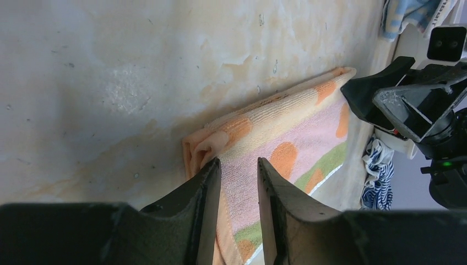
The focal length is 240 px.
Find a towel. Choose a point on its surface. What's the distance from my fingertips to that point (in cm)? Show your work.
Where the fingertips would meet: pixel (237, 163), depth ≈ 14.9 cm
Towel: pixel (422, 13), depth ≈ 35.9 cm
Forward = object depth − fingertip depth = 35.9 − 14.9 = 21.0 cm
Right of the fingertips ≈ 28.3 cm
Down from the fingertips ≈ -20.1 cm
Total distance = √(forward² + right² + down²) = √(21.0² + 28.3² + (-20.1)²) = 40.6 cm
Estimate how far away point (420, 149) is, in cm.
34.9
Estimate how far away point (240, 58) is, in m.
0.154
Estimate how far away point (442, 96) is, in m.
0.261
